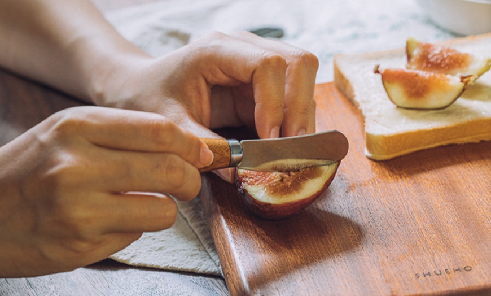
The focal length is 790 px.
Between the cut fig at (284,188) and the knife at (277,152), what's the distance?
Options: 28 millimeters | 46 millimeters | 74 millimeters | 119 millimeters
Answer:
28 millimeters
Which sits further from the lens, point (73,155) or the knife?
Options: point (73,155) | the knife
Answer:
the knife
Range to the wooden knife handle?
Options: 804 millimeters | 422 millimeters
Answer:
422 millimeters
